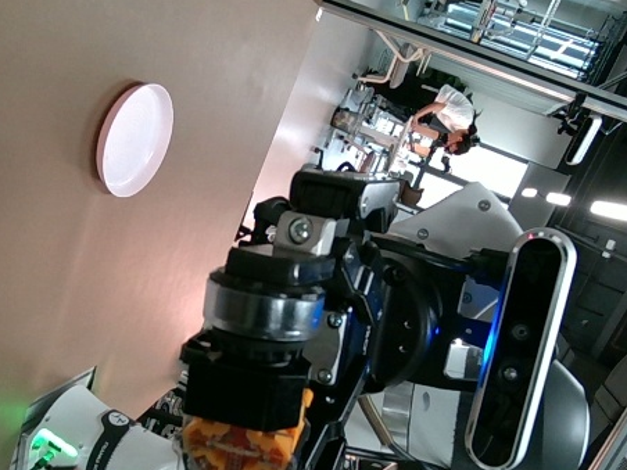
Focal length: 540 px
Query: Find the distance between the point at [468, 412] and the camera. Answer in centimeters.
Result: About 27.2 cm
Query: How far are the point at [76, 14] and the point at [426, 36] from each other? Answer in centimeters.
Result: About 117.2 cm
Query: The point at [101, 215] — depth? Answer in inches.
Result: About 33.5 in
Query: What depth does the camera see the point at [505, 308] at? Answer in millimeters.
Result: About 240 mm
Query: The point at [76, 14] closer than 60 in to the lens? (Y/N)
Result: Y
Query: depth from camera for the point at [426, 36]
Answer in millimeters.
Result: About 1599 mm
